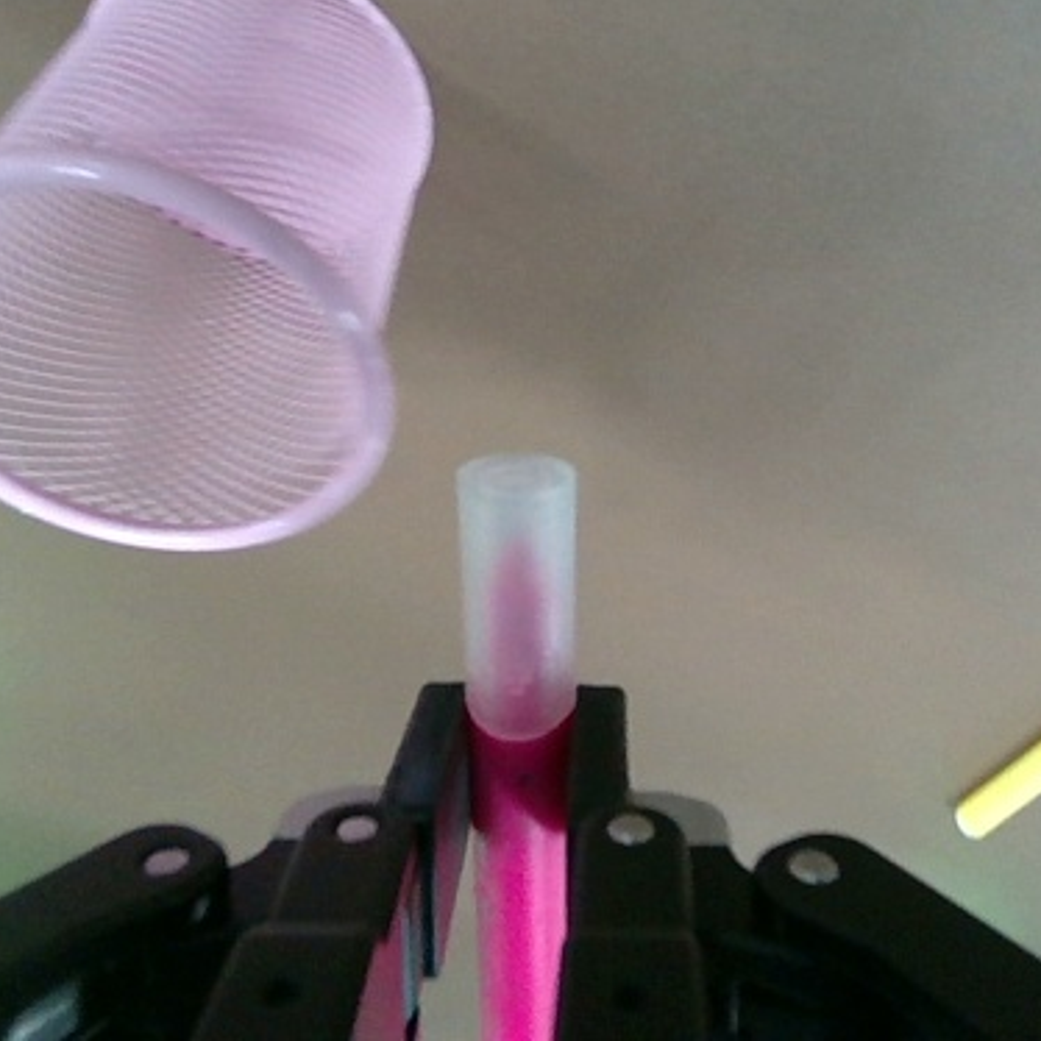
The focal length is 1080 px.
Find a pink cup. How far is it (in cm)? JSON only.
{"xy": [134, 304], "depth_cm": 25.4}
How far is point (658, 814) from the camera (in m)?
0.12
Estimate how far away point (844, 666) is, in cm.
42.6
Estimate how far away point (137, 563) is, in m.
0.38
